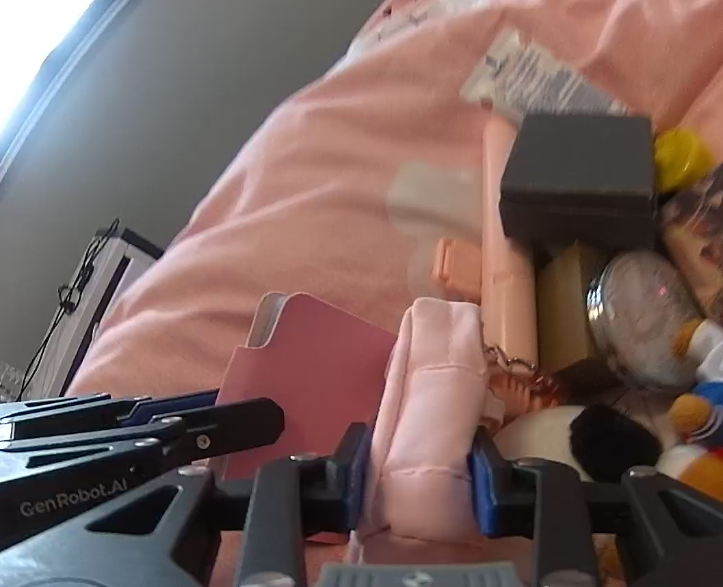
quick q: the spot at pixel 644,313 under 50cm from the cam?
Yep
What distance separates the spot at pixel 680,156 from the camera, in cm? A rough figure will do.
23cm
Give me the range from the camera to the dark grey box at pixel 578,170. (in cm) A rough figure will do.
22cm
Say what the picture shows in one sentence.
A gripper holds a soft pink fabric item above a pink bedspread covered with assorted small objects.
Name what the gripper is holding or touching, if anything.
A pale pink fabric pouch
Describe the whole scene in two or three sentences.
A black gripper with blue pads is working over a bed with a pink cover, holding a pale pink fabric item between its jaws. A pink folder-like item lies on the bed, and a dark grey box, a round clear case, plush toys and other small things are piled on the right. A grey wall and a bright window are visible on the left.
